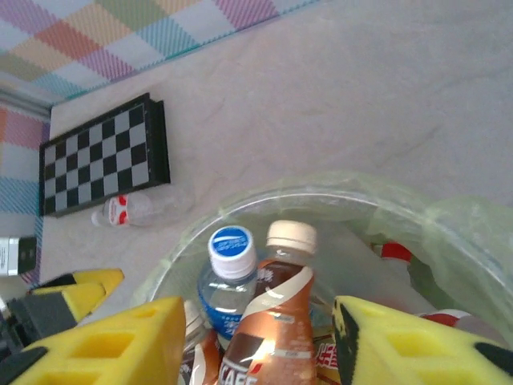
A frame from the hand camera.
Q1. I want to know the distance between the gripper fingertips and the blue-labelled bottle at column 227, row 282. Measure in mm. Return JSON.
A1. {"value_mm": 130}

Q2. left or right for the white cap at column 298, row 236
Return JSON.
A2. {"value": "right"}

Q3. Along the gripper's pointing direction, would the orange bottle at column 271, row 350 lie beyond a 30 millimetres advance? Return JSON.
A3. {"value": true}

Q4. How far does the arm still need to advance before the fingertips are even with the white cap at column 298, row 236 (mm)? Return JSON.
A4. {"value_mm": 103}

